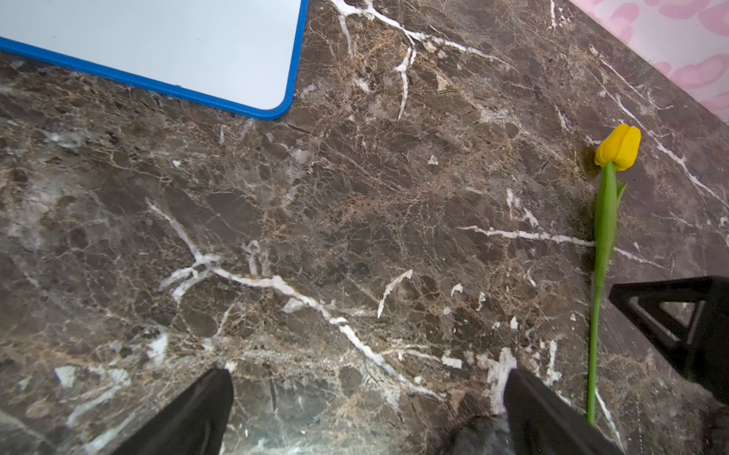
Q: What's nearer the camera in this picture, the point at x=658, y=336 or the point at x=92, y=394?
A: the point at x=92, y=394
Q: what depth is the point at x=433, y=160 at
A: about 24.6 cm
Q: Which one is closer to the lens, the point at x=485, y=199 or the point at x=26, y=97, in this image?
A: the point at x=26, y=97
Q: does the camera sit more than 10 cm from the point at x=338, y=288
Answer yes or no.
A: yes
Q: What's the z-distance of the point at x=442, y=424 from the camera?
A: about 21.0 cm
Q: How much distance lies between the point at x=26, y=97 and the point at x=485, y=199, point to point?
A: about 31.5 cm
